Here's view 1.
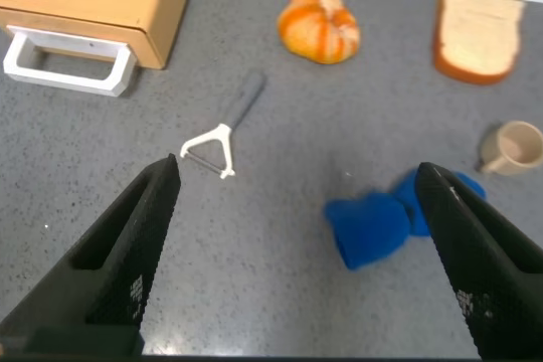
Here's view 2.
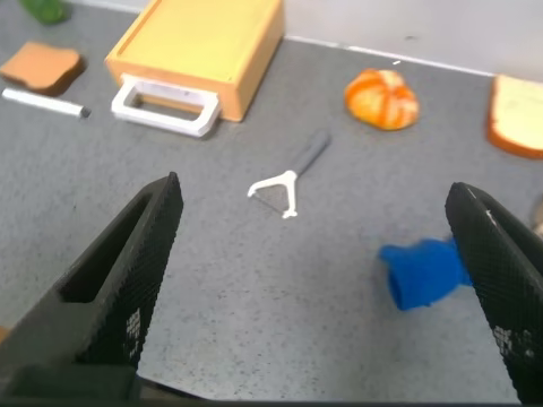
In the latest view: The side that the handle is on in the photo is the left.
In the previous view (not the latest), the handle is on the left.
